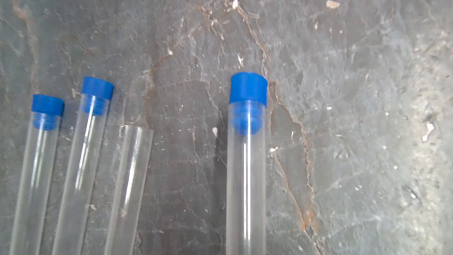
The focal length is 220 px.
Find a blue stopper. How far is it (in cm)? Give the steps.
Location: (46, 108)
Opposite edges: (43, 129), (49, 96)
Span in pixels = sqrt((49 - 43)**2 + (129 - 96)**2) = 34 px
Actual span ~ 2.1 cm
Depth = focal length * actual span / span in pixels = 220 * 2.1 / 34 = 13.6 cm
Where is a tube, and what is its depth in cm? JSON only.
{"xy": [139, 137], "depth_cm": 13.4}
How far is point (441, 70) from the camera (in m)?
0.101
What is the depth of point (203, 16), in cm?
13.5
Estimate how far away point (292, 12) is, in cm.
12.1
